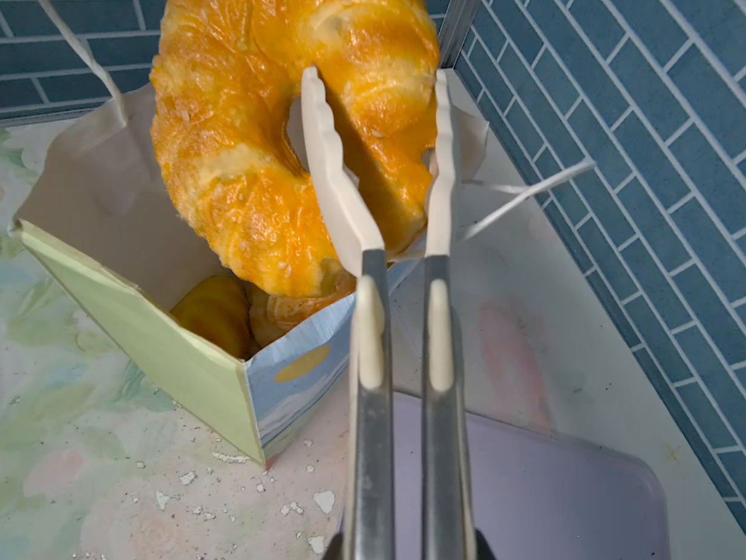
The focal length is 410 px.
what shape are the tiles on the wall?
the wall tiles are rectangular, laid out like bricks.
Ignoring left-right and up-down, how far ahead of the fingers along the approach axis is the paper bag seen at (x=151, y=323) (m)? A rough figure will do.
0.10 metres
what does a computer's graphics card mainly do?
renders images for the display
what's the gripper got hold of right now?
it's holding a golden-brown, curved piece of bread that looks like a croissant.
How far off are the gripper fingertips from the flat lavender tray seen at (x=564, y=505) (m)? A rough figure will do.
0.44 metres
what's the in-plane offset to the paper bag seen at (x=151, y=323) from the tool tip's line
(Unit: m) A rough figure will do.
left 0.11 metres, then up 0.00 metres
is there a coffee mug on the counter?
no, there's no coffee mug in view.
